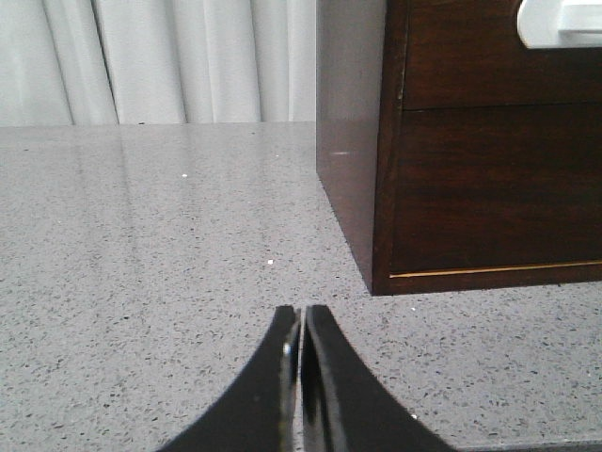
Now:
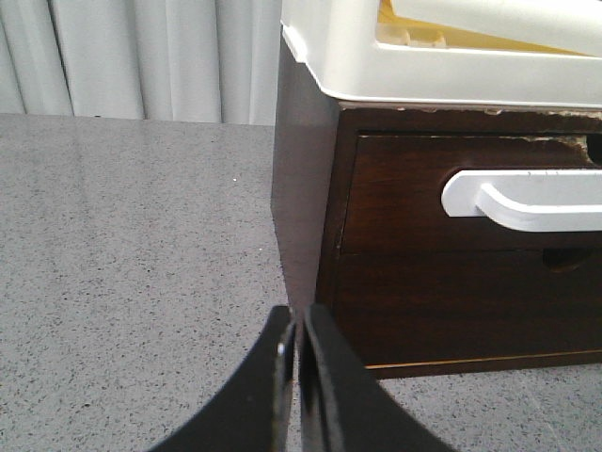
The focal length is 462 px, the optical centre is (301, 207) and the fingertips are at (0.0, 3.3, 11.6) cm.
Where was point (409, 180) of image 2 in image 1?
[477, 3]
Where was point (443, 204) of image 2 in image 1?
[519, 31]
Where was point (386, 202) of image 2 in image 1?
[451, 35]
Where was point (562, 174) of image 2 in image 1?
out of view
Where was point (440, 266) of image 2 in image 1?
[522, 124]
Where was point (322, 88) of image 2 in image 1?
out of view
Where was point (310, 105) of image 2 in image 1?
out of view
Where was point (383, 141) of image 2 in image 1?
out of view
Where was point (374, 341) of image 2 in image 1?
[450, 234]
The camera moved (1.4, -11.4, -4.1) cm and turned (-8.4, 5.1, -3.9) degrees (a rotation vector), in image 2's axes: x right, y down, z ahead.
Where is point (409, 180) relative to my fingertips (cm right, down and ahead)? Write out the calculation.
Same point in image 1: (477, 3)
Lens distortion: small
Without the rotation = (477, 3) rotated by (8.4, -5.1, 3.9) degrees = (459, -64)
Disparity in y = -64 - 180 = -244 px
Pixels from centre = -64 - 207 = -271 px
Depth = (focal length · move down - pixels from centre · move ahead) / disparity = (462 · (-11.4) - (-271) · (-4.1)) / (-244) = (-5266.8 - 1111.1) / (-244) = -6377.9 / (-244) = 26.1 cm
Right of the camera = (x - centre x) · depth / focal length = (409 - 301) · 26.1 / 462 = 6.1 cm
Down from the camera = (y - centre y) · depth / focal length = (180 - 207) · 26.1 / 462 = -1.5 cm
Offset = (right, down, depth) - fingertips = (6.1, -1.5, 26.1) - (0.0, 3.3, 11.6) = (6.1, -4.8, 14.5) cm
Between the fingers? no
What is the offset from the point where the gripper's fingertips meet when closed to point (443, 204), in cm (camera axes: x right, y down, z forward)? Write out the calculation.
Same point in image 1: (519, 31)
Lens distortion: small
Without the rotation = (519, 31) rotated by (8.4, -5.1, 3.9) degrees = (497, -28)
Disparity in y = -28 - 204 = -232 px
Pixels from centre = -28 - 207 = -235 px
Depth = (focal length · move down - pixels from centre · move ahead) / disparity = (462 · (-11.4) - (-235) · (-4.1)) / (-232) = (-5266.8 - 963.5) / (-232) = -6230.3 / (-232) = 26.9 cm
Right of the camera = (x - centre x) · depth / focal length = (443 - 301) · 26.9 / 462 = 8.3 cm
Down from the camera = (y - centre y) · depth / focal length = (204 - 207) · 26.9 / 462 = -0.2 cm
Offset = (right, down, depth) - fingertips = (8.3, -0.2, 26.9) - (0.0, 3.3, 11.6) = (8.3, -3.5, 15.3) cm
Between the fingers? no
